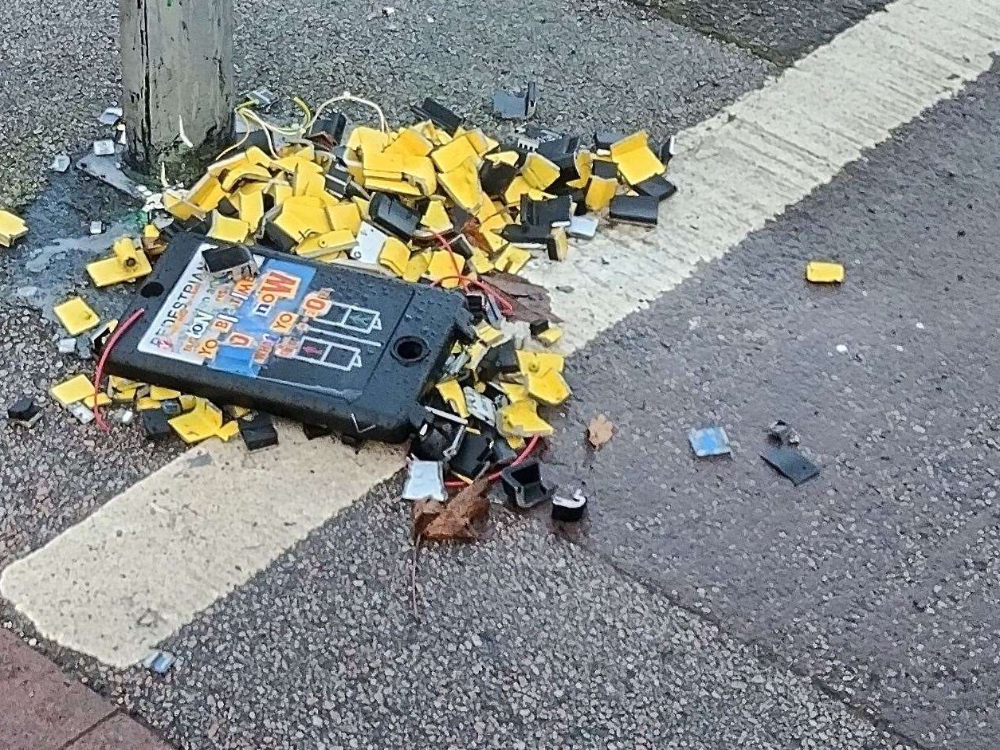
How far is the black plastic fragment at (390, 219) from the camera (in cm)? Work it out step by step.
Edge pixels: (369, 203), (417, 228)
True size ≈ 11.8 cm
Apparent size = √((417 - 369)² + (228 - 203)²) = 54 px
Focal length ≈ 1600 px
Depth = focal length × true size / apparent size = 1600 × 11.8 / 54 = 349.6 cm
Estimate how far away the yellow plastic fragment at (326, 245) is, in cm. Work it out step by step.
Edge pixels: (298, 255), (356, 236)
True size ≈ 13.1 cm
Apparent size = √((356 - 298)² + (255 - 236)²) = 61 px
Depth = focal length × true size / apparent size = 1600 × 13.1 / 61 = 343.6 cm
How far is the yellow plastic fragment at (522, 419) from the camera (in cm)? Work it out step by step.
Edge pixels: (498, 426), (552, 426)
True size ≈ 10.3 cm
Apparent size = 552 - 498 = 54 px
Depth = focal length × true size / apparent size = 1600 × 10.3 / 54 = 305.2 cm
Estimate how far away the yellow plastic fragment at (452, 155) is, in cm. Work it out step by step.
Edge pixels: (432, 161), (475, 146)
True size ≈ 10.4 cm
Apparent size = √((475 - 432)² + (161 - 146)²) = 46 px
Depth = focal length × true size / apparent size = 1600 × 10.4 / 46 = 361.7 cm
